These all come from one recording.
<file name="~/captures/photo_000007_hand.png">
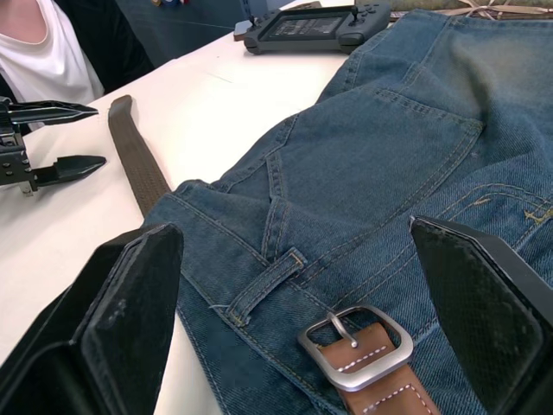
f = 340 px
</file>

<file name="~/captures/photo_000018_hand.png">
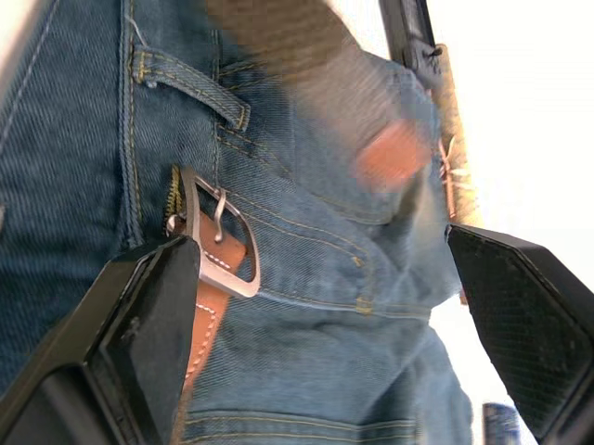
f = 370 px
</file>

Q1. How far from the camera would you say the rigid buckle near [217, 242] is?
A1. 119 millimeters

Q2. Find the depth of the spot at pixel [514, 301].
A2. 72 millimeters

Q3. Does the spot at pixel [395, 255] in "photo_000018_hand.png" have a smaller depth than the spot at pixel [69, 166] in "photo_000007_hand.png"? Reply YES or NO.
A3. YES

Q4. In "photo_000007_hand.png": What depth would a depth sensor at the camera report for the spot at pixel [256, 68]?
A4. 472 millimeters

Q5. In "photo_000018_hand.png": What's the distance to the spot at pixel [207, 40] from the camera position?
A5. 156 millimeters

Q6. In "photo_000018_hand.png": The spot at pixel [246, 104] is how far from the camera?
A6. 165 millimeters

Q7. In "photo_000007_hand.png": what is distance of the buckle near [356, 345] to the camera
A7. 142 millimeters

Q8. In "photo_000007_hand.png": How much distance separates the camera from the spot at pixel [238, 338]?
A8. 178 millimeters

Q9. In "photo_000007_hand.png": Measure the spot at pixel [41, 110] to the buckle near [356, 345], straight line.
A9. 335 millimeters

